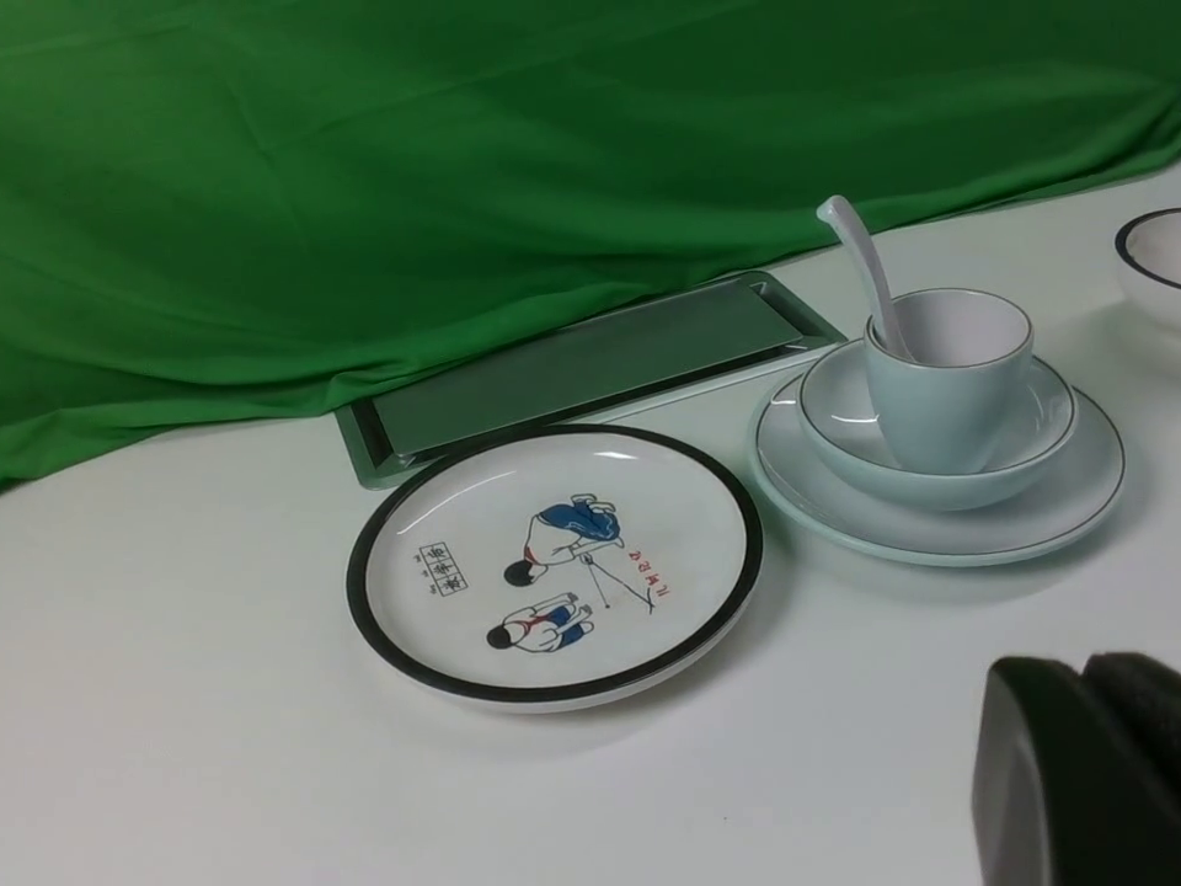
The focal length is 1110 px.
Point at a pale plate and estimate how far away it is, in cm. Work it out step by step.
Position in the image: (555, 561)
Edges: (351, 606), (760, 532)
Span in pixels = sqrt((760 - 351)^2 + (606 - 532)^2) = 416 px
Actual span: about 18.5 cm
Distance = focal length * actual span / span in pixels = 1110 * 18.5 / 416 = 49.4 cm
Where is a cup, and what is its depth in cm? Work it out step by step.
Position in the image: (944, 391)
Edges: (867, 376), (1024, 385)
Span in pixels = sqrt((1024 - 867)^2 + (385 - 376)^2) = 157 px
Actual span: about 6.9 cm
Distance = focal length * actual span / span in pixels = 1110 * 6.9 / 157 = 48.8 cm
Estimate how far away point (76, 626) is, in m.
0.525
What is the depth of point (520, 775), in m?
0.436
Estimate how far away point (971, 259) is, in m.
0.753
